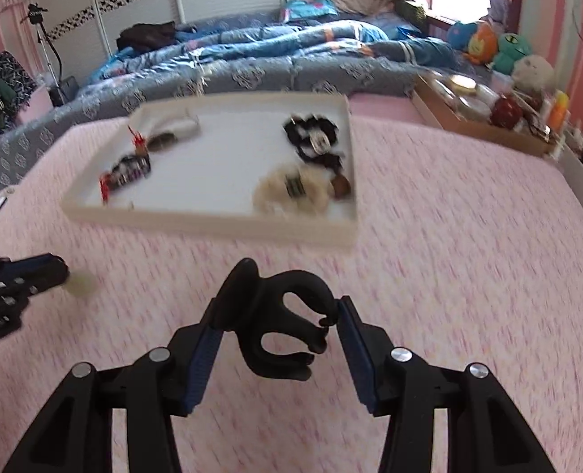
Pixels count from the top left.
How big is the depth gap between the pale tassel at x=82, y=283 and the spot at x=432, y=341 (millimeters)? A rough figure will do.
33
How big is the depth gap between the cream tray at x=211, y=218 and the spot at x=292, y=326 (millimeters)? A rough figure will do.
118
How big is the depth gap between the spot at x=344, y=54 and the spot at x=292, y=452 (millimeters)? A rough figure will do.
592
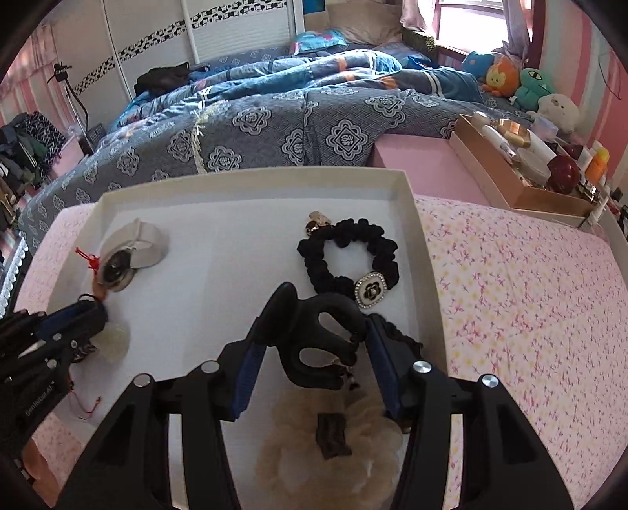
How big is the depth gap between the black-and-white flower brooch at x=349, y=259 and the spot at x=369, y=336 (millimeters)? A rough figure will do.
68
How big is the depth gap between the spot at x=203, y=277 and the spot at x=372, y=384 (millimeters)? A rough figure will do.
55
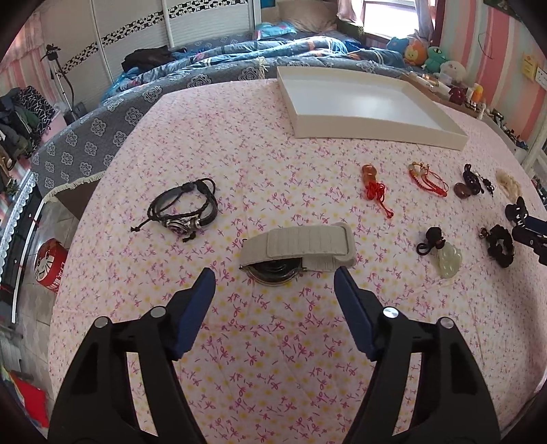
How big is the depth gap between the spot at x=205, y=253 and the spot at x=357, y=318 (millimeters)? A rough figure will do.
89
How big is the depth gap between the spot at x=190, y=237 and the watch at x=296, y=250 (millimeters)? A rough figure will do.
41
